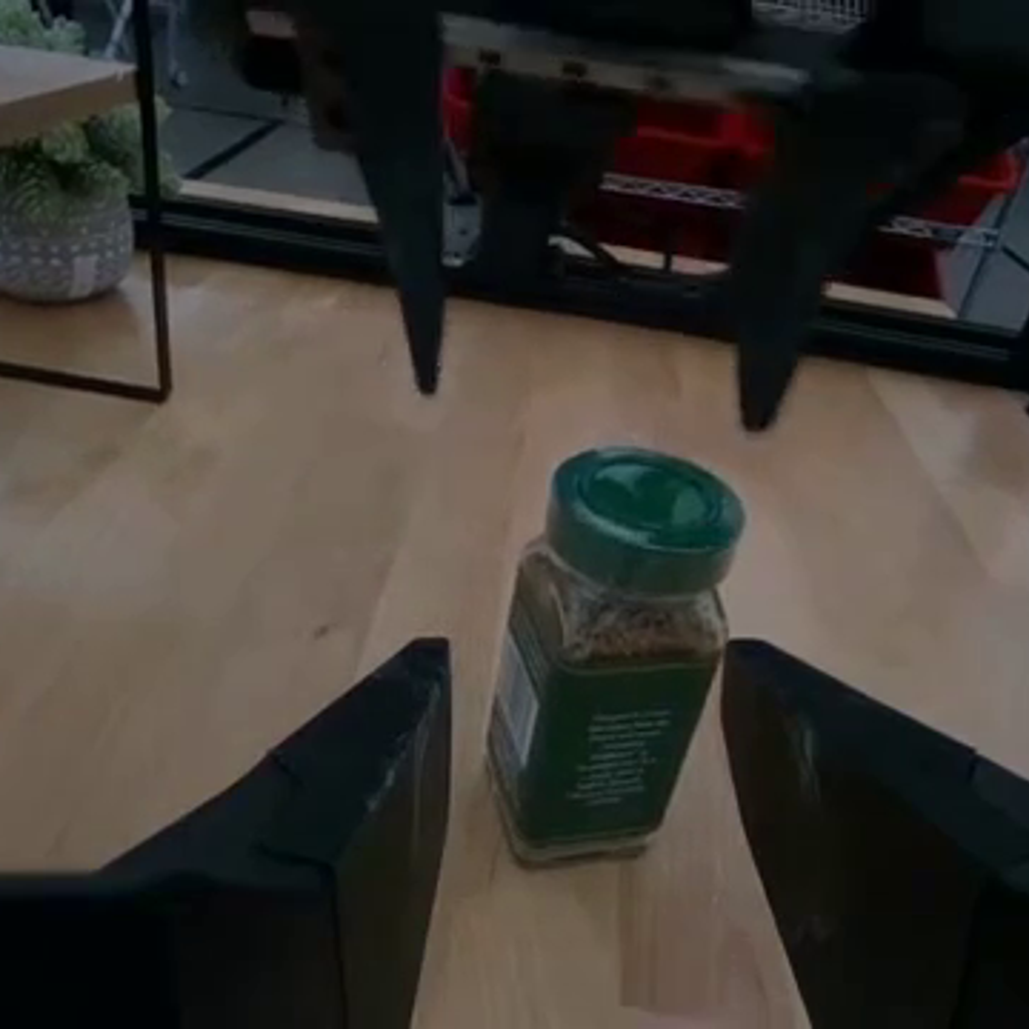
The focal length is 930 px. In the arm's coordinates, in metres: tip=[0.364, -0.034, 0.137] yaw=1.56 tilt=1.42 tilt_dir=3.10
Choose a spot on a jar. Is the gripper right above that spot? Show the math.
Jar: pixel (607, 658)
Going straight down, the gripper lands: below the image
Gap right in the image ≈ 0.020 m
Gap up in the image ≈ 0.075 m
Image right, in the arm's axes = (cos(yaw), sin(yaw)) = (cos(1.56), sin(1.56)) = (0.011, 1.000)
Image up, in the arm's axes = (-sin(yaw), cos(yaw)) = (-1.000, 0.011)
Move = gap right × image right + gap up × image up = 0.020 × (0.011, 1.000) + 0.075 × (-1.000, 0.011) = (-0.075, 0.021) m
New position = tip + move = (0.364, -0.034) + (-0.075, 0.021) = (0.289, -0.013) m
Length of the move = √((-0.075)² + 0.021²) = 0.078 m
Lined up (within 0.02 m)? 0.078 ≥ 0.02, so no
